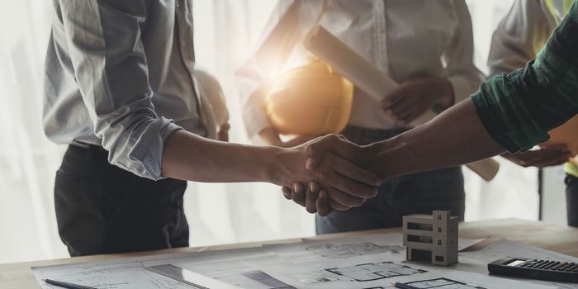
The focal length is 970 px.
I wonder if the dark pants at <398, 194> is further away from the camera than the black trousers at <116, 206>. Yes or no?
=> Yes.
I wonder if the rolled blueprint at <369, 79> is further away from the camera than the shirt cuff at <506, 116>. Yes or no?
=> Yes.
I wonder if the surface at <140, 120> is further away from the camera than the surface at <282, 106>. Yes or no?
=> No.
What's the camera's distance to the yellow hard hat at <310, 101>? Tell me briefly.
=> Depth: 2.40 metres.
